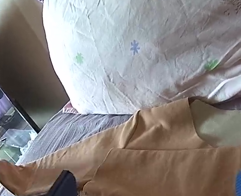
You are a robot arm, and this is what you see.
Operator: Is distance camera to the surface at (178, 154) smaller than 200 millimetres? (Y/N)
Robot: N
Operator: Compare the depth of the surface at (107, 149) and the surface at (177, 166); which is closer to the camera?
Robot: The surface at (177, 166)
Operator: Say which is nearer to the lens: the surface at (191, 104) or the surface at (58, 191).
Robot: The surface at (58, 191)
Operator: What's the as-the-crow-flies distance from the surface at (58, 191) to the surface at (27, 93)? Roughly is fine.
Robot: About 948 millimetres
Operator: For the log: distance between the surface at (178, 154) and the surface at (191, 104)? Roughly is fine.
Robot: About 84 millimetres
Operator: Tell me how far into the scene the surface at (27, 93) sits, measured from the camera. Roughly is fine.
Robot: About 961 millimetres
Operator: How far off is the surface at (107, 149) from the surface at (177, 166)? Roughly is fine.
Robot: About 146 millimetres
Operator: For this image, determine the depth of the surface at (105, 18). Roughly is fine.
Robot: About 346 millimetres
